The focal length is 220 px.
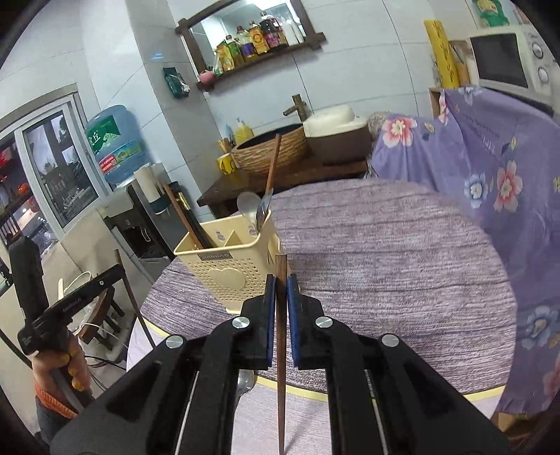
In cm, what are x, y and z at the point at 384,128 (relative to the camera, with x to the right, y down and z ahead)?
(37.6, -35.5, 66.0)

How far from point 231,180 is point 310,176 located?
0.445 meters

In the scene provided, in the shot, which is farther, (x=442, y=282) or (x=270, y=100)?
(x=270, y=100)

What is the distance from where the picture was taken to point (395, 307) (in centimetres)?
25.5

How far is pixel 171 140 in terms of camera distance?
2.944 ft

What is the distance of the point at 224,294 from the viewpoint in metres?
0.326

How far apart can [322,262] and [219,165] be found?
99.2 cm

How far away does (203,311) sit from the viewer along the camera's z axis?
0.381 metres

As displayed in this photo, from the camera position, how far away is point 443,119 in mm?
642

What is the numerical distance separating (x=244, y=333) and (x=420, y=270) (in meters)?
0.315

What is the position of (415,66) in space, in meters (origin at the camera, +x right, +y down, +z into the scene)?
(0.713, -0.843, 0.731)

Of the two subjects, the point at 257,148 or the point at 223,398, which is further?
the point at 257,148

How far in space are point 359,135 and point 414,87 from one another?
64.5cm

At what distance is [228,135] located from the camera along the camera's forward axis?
1.198 m

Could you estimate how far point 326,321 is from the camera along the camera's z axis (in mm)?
79

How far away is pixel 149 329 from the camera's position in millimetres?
375

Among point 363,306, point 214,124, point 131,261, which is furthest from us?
point 214,124
